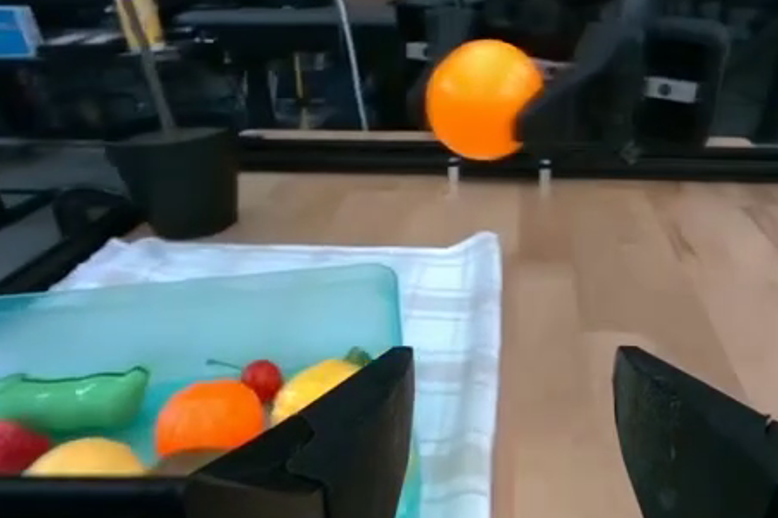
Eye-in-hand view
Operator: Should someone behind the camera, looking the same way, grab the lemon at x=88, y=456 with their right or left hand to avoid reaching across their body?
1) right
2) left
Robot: 2
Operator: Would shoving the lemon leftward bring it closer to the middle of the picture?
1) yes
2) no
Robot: 2
